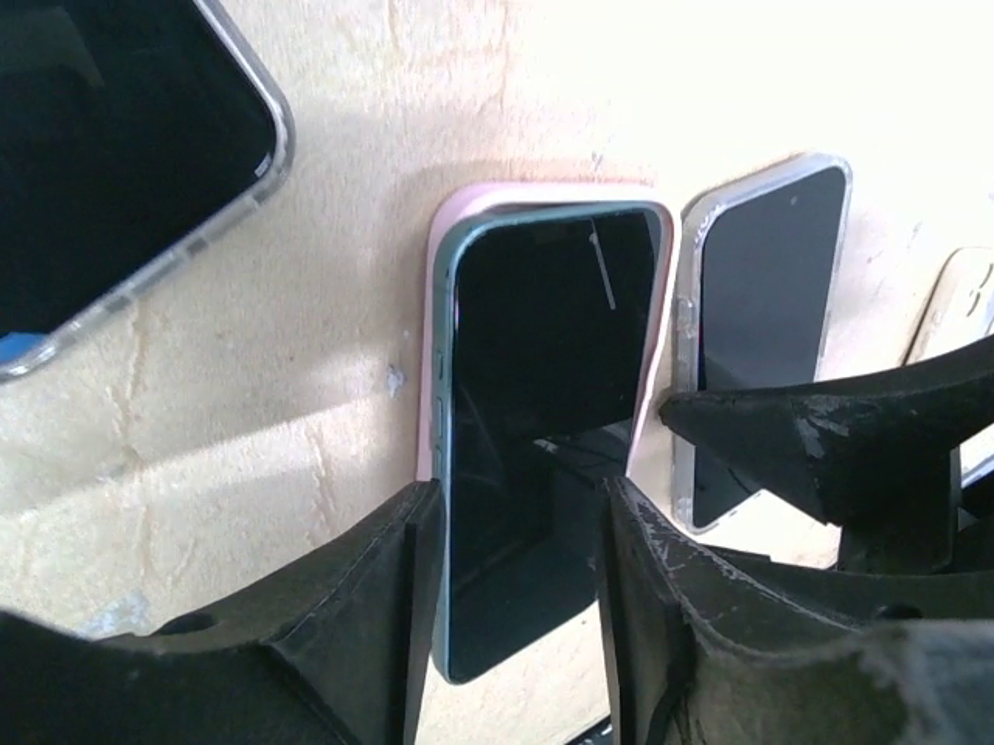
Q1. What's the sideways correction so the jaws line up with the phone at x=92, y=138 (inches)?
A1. 2.6 inches to the left

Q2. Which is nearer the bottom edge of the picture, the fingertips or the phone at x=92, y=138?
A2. the fingertips

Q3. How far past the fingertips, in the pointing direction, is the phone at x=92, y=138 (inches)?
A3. 0.7 inches

